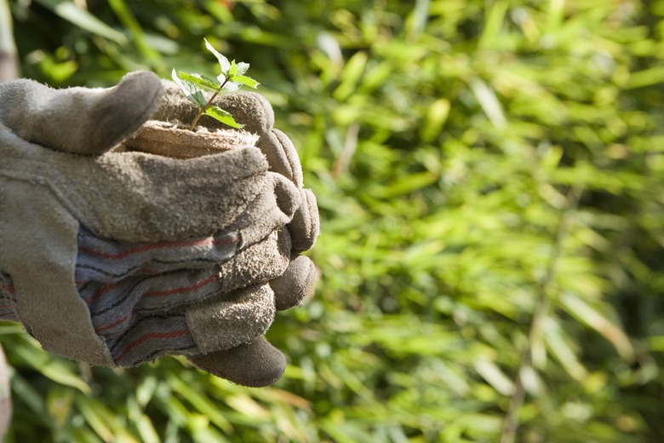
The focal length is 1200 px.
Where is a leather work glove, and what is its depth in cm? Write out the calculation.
Position in the image: (296, 228)
Endpoints: (235, 93), (278, 376)
Span in the image = sqrt((278 - 235)**2 + (376 - 93)**2) = 286 px
True span ~ 15.4 cm
Depth = focal length * true span / span in the image = 1200 * 15.4 / 286 = 64.6 cm
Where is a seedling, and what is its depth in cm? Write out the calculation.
Position in the image: (214, 86)
Endpoints: (191, 100), (249, 66)
Span in the image = sqrt((249 - 191)**2 + (100 - 66)**2) = 67 px
True span ~ 3.5 cm
Depth = focal length * true span / span in the image = 1200 * 3.5 / 67 = 62.7 cm
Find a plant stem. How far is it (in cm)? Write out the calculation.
Position in the image: (208, 105)
Endpoints: (189, 129), (227, 77)
Span in the image = sqrt((227 - 189)**2 + (129 - 77)**2) = 64 px
True span ~ 3.3 cm
Depth = focal length * true span / span in the image = 1200 * 3.3 / 64 = 61.9 cm
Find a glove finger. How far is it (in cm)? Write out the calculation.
Position in the image: (246, 116)
Endpoints: (163, 83), (297, 155)
Span in the image = sqrt((297 - 163)**2 + (155 - 83)**2) = 152 px
True span ~ 8.2 cm
Depth = focal length * true span / span in the image = 1200 * 8.2 / 152 = 64.7 cm
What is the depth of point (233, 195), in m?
0.594
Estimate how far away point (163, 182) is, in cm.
58.3
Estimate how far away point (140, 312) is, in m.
0.617
